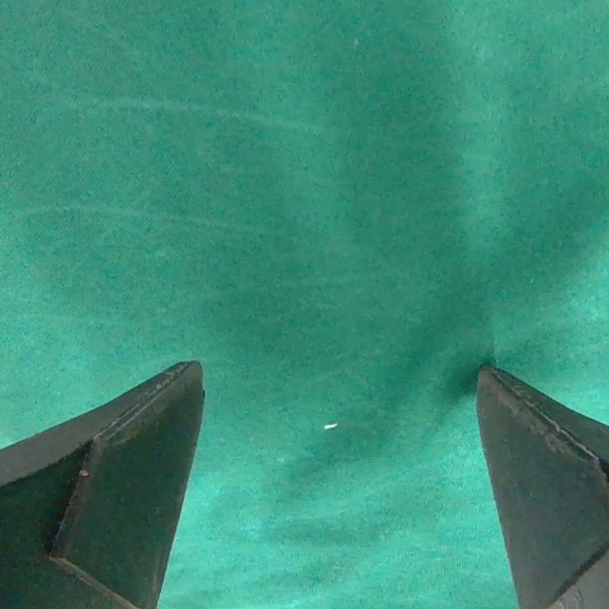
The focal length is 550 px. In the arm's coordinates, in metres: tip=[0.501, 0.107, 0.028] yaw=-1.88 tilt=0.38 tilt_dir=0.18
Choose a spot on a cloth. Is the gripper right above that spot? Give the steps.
Cloth: at (349, 199)
Going straight down, the gripper lands at: (344, 354)
Offset right in the picture ~ 0.002 m
Offset up in the picture ~ 0.047 m
Picture right, in the arm's axes = (cos(yaw), sin(yaw)) = (cos(-1.88), sin(-1.88)) = (-0.304, -0.953)
Picture up, in the arm's axes = (-sin(yaw), cos(yaw)) = (0.953, -0.304)
Move = offset right * picture right + offset up * picture up = 0.002 * (-0.304, -0.953) + 0.047 * (0.953, -0.304) = (0.044, -0.016) m
New position = tip + move = (0.501, 0.107) + (0.044, -0.016) = (0.545, 0.091) m
Length of the move = sqrt(0.044**2 + (-0.016)**2) = 0.047 m
Lined up (within 0.02 m)? 0.047 >= 0.02, so no
